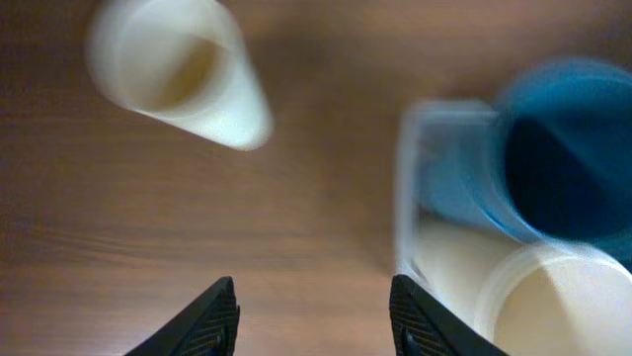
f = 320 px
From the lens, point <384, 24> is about 380 mm away.
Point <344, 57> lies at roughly 379 mm from the camera.
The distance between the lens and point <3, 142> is 397 mm.
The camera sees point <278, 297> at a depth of 355 mm.
